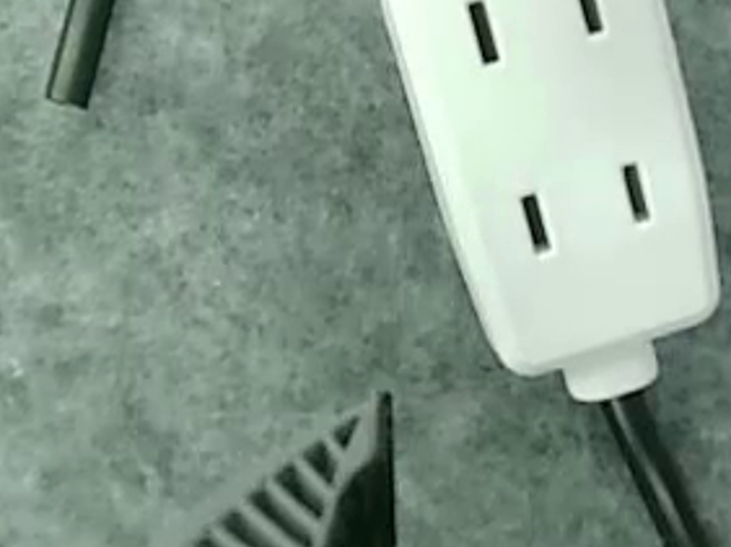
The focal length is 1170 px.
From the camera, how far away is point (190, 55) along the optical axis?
0.491ft

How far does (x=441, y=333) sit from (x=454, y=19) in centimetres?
4.3

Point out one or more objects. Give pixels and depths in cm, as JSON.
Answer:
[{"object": "white two-socket outlet", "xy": [556, 154], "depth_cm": 12.8}]

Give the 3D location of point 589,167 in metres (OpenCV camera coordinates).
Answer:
(0.025, -0.012, 0.128)

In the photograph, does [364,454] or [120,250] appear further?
[120,250]

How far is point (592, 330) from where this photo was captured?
5.20 inches

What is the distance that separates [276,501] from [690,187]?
5.9 cm

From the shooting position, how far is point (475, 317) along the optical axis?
0.151m

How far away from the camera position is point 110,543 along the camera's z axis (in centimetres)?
15.3

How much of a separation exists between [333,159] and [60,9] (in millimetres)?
37

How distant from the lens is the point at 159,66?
0.491 ft

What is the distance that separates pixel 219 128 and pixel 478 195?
3.8 centimetres

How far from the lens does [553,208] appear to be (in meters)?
0.129

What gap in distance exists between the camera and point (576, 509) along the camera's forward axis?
152 mm

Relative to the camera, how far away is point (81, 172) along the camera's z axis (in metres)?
0.150

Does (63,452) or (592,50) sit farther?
(63,452)

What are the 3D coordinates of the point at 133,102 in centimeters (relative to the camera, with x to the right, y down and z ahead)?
(-2.8, -2.1, 15.0)

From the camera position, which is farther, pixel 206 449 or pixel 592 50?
pixel 206 449
